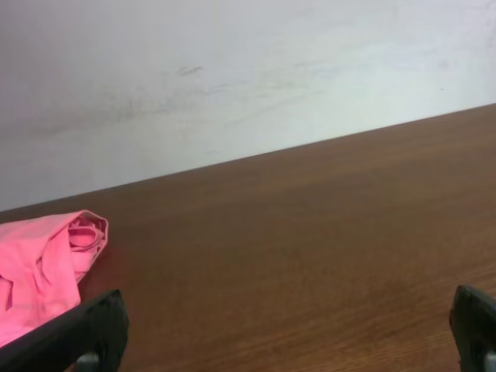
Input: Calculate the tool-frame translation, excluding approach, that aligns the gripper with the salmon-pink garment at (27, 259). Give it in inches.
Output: Go 11in to the left and 6in down.
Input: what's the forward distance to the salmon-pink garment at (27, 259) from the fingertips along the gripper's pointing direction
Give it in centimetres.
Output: Around 21cm forward.
